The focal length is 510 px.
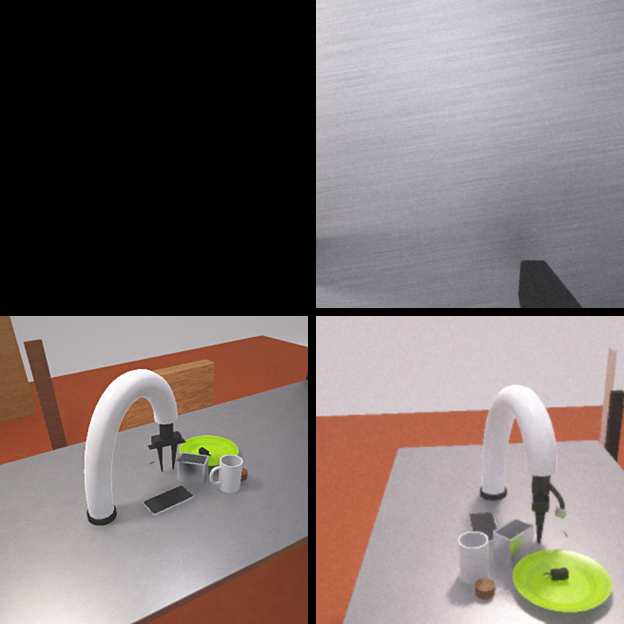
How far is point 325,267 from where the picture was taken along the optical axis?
0.091 metres

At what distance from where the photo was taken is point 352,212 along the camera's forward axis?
88 mm

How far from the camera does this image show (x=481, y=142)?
86 mm

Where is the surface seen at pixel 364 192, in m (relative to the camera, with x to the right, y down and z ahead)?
(-0.018, 0.007, 0.087)

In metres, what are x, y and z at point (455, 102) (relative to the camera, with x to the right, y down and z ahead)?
(-0.002, -0.008, 0.084)

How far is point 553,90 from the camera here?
8.5cm

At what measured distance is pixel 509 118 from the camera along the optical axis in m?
0.086

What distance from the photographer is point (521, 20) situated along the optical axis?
0.264 feet

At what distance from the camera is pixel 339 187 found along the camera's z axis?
86mm

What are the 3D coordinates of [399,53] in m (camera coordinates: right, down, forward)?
(-0.011, -0.016, 0.080)

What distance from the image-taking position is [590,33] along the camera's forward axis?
0.082 m

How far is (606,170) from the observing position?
9.1 cm
